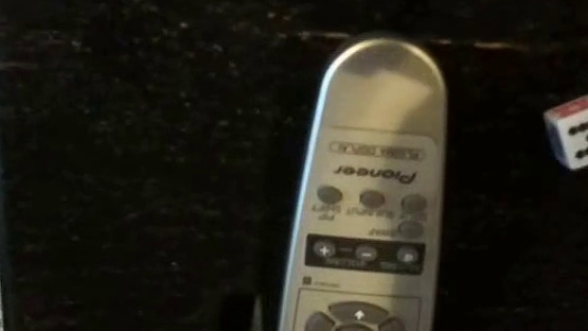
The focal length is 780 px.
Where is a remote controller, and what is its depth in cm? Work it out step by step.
Position in the image: (356, 308)
Opposite edges: (290, 246), (438, 265)
Size in pixels = sqrt((438 - 290)^2 + (265 - 246)^2) = 149 px
Actual size ≈ 4.4 cm
Depth = focal length * actual size / size in pixels = 780 * 4.4 / 149 = 23.0 cm
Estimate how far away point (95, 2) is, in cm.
22.5
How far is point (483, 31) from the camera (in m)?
0.23
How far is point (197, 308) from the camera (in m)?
0.26
